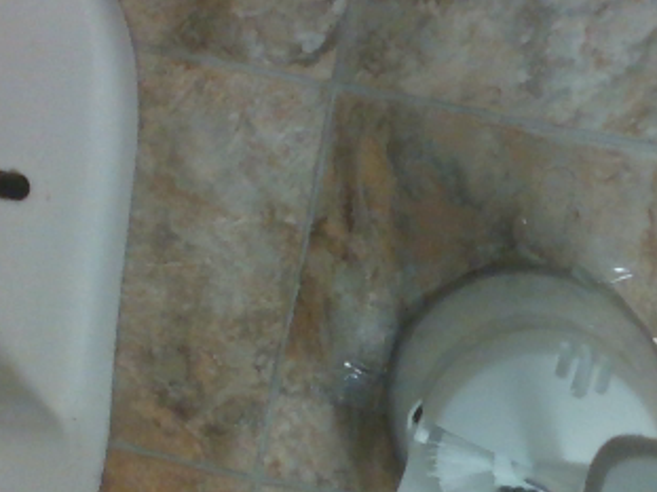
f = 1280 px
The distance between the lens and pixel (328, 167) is 0.581m.
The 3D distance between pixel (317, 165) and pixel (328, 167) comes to 0.005m.
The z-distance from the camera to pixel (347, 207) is 0.579m.
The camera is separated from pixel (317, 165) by 0.582m.
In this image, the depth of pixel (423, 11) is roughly 0.577m.
